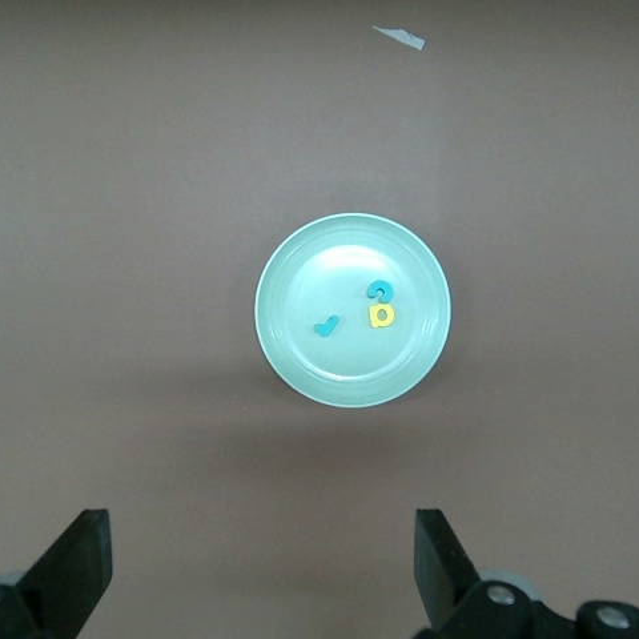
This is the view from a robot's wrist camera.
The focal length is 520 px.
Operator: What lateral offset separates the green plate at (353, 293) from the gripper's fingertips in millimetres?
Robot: 68 right
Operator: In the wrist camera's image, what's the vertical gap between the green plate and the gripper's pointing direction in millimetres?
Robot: 62 up
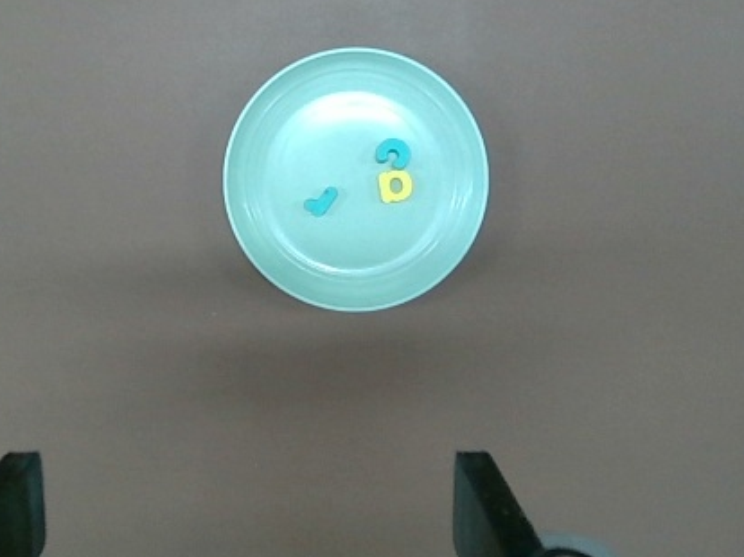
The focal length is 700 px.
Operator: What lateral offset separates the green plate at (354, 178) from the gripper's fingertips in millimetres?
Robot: 56 right
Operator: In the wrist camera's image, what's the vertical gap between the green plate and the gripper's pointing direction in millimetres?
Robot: 48 up
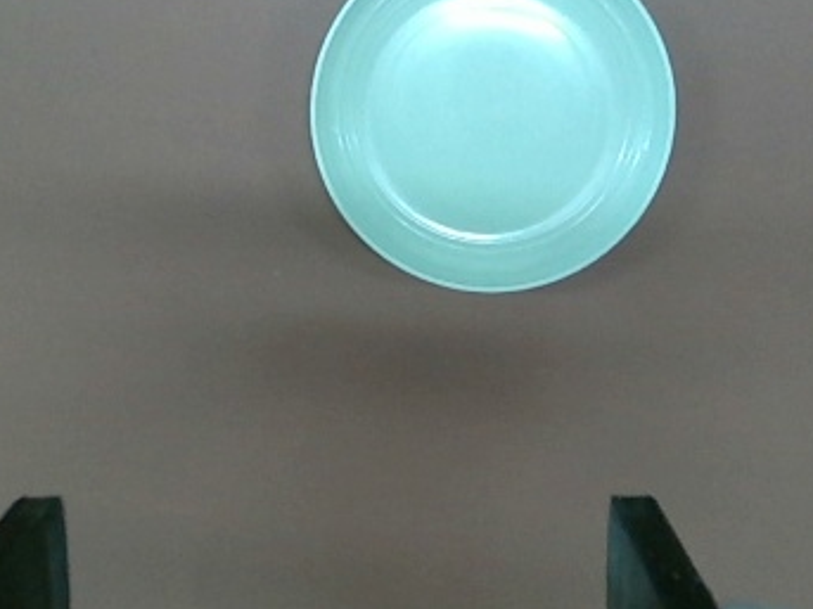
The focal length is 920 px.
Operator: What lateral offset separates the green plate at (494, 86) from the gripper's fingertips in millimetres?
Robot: 63 right
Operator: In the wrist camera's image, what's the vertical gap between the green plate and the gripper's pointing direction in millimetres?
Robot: 77 up
